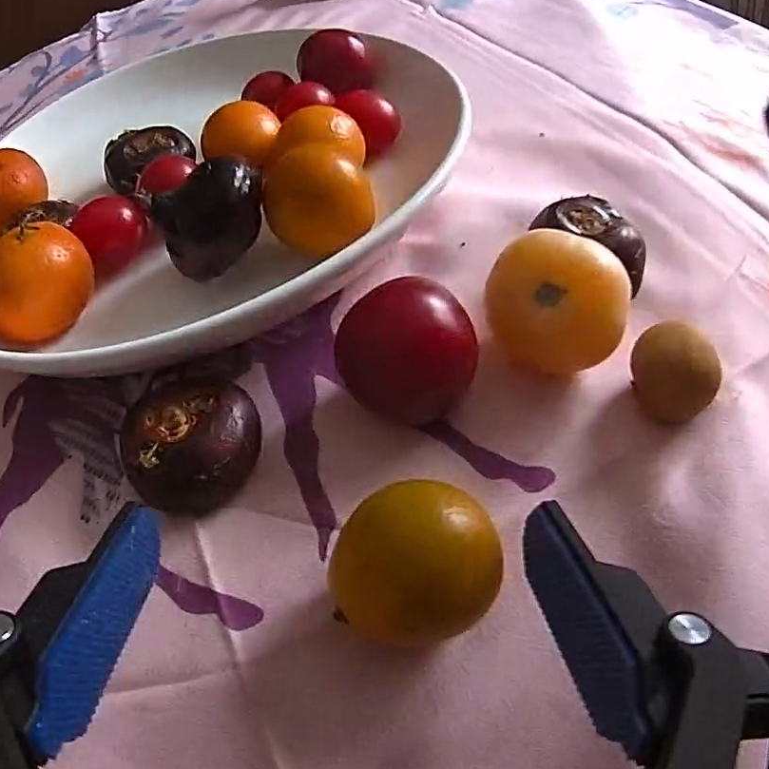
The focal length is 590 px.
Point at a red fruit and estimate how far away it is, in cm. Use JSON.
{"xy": [405, 351], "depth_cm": 14.6}
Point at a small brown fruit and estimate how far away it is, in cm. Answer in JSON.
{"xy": [675, 373], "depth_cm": 13.9}
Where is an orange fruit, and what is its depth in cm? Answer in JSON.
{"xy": [416, 560], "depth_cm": 10.9}
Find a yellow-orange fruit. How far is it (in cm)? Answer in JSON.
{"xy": [560, 300], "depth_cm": 15.0}
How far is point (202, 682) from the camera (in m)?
0.126
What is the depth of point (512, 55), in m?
0.316
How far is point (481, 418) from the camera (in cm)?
16.4
